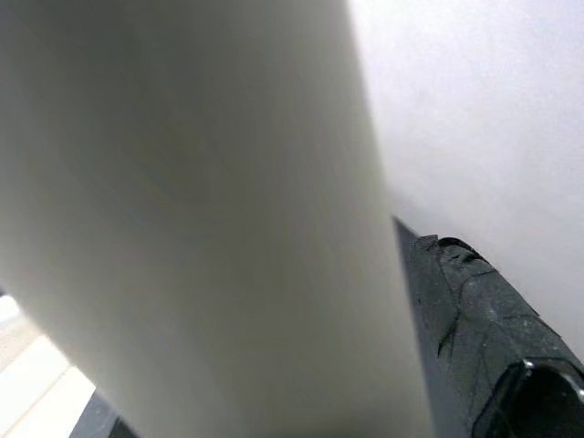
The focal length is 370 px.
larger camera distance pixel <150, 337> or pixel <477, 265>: Pixel <477, 265>.
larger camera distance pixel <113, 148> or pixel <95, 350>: Pixel <95, 350>.
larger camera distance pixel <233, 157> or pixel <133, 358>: Pixel <133, 358>.
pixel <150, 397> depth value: 6.3 centimetres.
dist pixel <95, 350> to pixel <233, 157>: 4.3 centimetres.
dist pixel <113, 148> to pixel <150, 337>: 2.9 centimetres.
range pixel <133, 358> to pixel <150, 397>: 0.8 centimetres.
